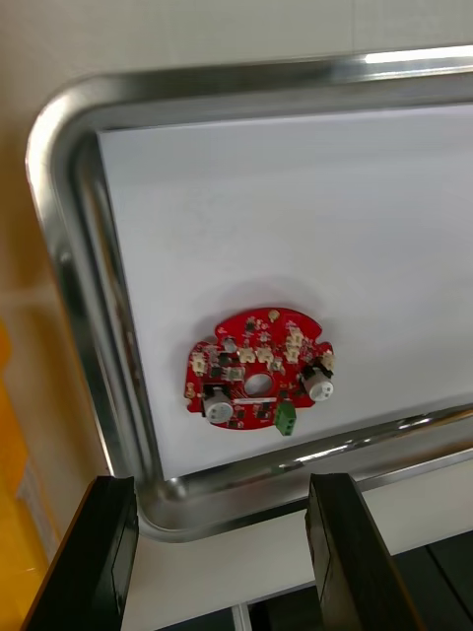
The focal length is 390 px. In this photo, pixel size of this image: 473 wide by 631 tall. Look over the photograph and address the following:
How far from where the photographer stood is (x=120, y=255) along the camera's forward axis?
0.203 meters

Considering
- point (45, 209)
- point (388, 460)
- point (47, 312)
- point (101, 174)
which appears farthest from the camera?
point (388, 460)

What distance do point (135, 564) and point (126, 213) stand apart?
249 millimetres

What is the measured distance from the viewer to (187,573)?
29.3cm

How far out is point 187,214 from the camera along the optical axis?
204mm

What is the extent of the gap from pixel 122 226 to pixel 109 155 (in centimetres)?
3.4

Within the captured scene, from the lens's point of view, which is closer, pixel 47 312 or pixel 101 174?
pixel 101 174

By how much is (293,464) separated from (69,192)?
0.721 feet

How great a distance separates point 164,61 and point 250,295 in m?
0.127

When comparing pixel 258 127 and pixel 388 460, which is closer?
pixel 258 127

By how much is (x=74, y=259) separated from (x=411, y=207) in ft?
0.634

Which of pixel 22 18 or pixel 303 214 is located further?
pixel 303 214

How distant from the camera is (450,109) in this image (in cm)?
21.8

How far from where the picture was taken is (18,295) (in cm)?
20.2

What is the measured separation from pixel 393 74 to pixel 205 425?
21.8 cm

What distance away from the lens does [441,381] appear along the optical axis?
284 mm

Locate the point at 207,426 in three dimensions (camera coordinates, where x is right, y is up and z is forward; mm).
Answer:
(-13, -78, 250)

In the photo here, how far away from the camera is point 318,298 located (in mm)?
238

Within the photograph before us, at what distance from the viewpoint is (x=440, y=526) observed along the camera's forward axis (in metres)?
0.346

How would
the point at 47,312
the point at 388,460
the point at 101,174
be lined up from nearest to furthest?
the point at 101,174 < the point at 47,312 < the point at 388,460

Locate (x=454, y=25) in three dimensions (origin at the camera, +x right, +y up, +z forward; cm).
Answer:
(12.2, 15.1, 20.6)

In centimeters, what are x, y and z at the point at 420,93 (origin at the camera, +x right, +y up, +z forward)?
(10.4, 11.5, 20.7)

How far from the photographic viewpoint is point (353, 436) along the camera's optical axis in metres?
0.279
